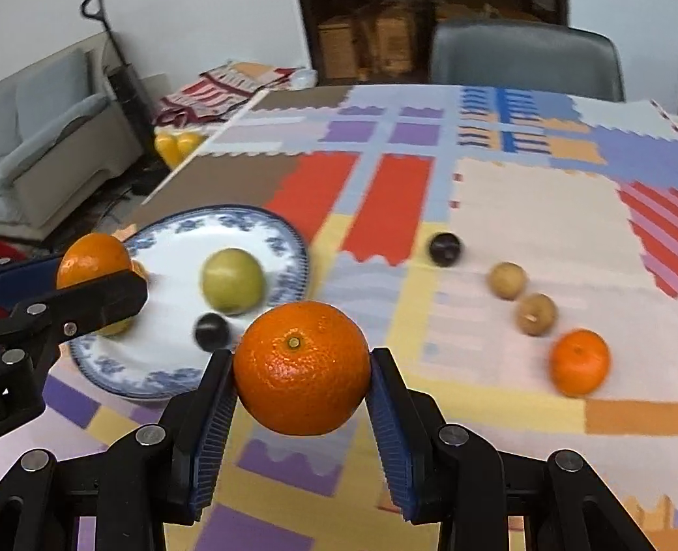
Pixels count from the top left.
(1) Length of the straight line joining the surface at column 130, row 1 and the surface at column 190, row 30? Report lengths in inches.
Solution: 15.7 in.
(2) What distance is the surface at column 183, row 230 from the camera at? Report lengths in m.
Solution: 0.376 m.
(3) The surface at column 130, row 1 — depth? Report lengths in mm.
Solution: 1422 mm.
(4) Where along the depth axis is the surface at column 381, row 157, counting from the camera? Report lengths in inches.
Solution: 17.5 in.
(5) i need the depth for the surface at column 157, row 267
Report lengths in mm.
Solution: 345 mm.
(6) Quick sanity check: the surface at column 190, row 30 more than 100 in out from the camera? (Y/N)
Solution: N.
